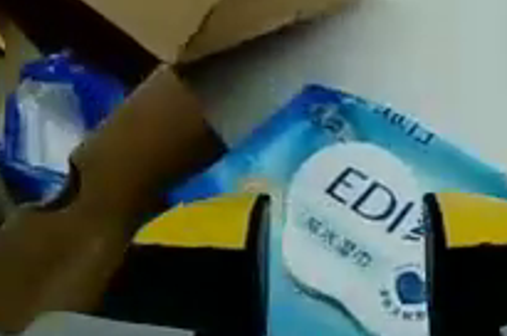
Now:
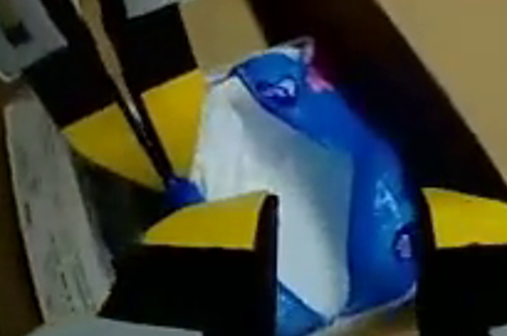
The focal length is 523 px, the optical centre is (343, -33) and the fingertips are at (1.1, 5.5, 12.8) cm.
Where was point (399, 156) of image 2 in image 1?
[123, 82]
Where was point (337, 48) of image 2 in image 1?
[88, 46]
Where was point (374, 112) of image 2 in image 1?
[110, 68]
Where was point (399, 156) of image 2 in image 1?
[123, 82]
